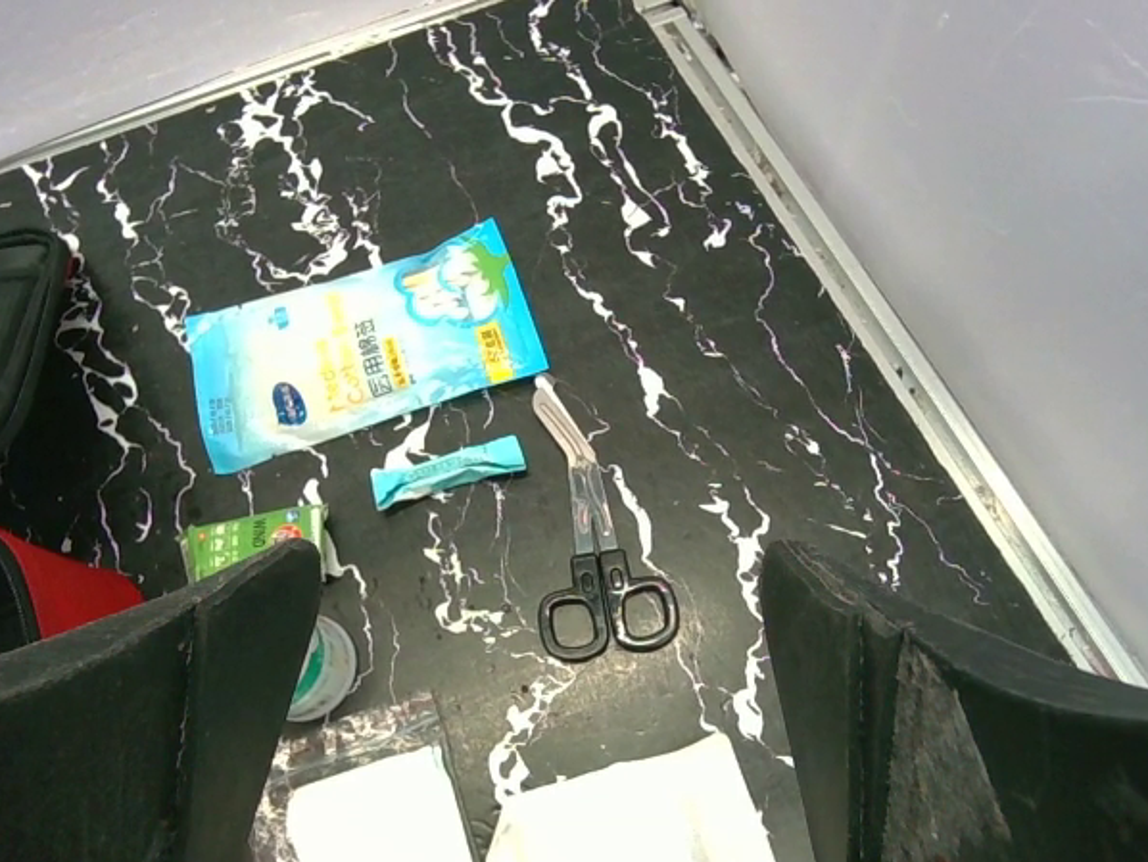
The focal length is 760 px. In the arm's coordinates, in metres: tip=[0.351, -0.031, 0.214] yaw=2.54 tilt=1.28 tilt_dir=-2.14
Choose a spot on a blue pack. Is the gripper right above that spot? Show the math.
Blue pack: pixel (306, 365)
Going straight down, the gripper lands at: (586, 683)
Gap right in the picture: about -0.141 m
Gap up in the picture: about 0.156 m
Picture right, in the arm's axes = (cos(yaw), sin(yaw)) = (cos(2.54), sin(2.54)) = (-0.824, 0.566)
Picture up, in the arm's axes = (-sin(yaw), cos(yaw)) = (-0.566, -0.824)
Move = gap right * picture right + gap up * picture up = -0.141 * (-0.824, 0.566) + 0.156 * (-0.566, -0.824) = (0.028, -0.208) m
New position = tip + move = (0.351, -0.031) + (0.028, -0.208) = (0.379, -0.239) m
Length of the move = sqrt(0.028^2 + (-0.208)^2) = 0.210 m
Lined up (within 0.02 m)? 0.210 >= 0.02, so no
